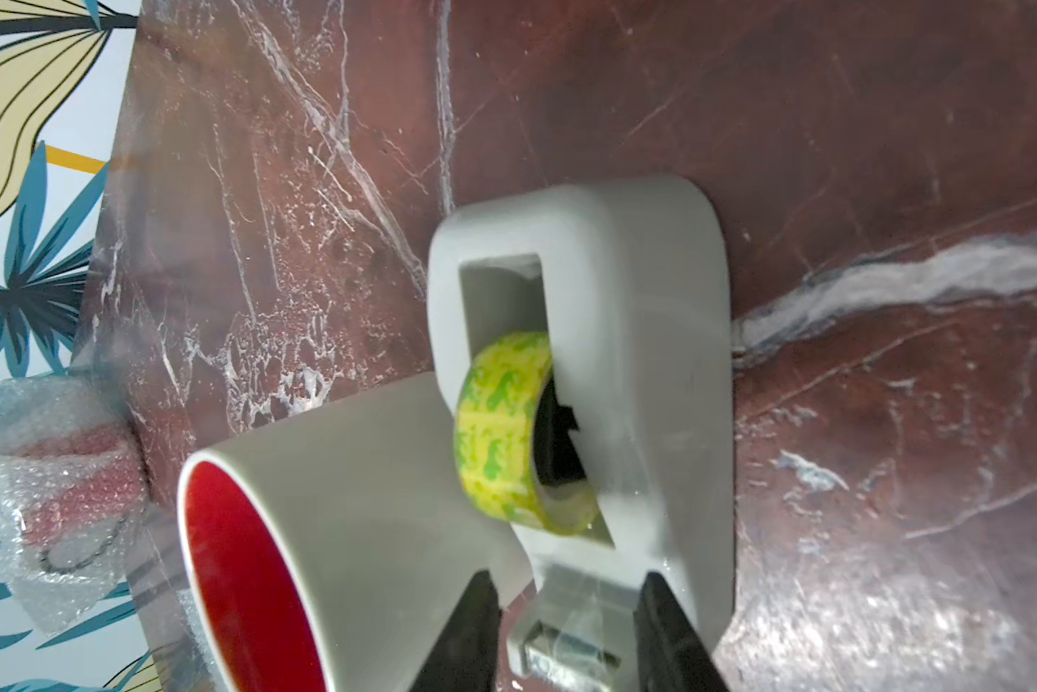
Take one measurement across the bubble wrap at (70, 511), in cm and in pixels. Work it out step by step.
Physical size ≈ 21.1 cm
Opposite edges: (23, 379), (102, 597)
Apparent size = √((102 − 23)² + (597 − 379)²) = 232 px
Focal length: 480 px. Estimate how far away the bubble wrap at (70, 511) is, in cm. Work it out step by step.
Depth = focal length × physical size ÷ apparent size = 480 × 21.1 ÷ 232 = 43.7 cm
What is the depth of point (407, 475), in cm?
12.8
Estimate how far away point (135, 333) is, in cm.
42.2
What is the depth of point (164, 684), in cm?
60.5
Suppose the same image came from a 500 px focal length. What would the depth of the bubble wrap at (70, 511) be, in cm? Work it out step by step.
Depth = focal length × physical size ÷ apparent size = 500 × 21.1 ÷ 232 = 45.5 cm
